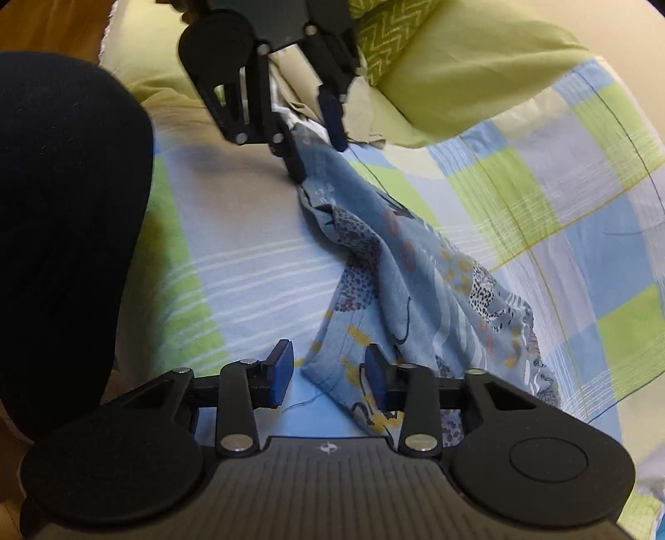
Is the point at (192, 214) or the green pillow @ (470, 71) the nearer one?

the point at (192, 214)

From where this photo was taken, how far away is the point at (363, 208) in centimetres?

roughly 23.3 cm

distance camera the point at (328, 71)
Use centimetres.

roughly 18.2 cm

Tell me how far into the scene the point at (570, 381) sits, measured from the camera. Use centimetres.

roughly 38.8 cm

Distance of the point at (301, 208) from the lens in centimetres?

roughly 22.6 cm

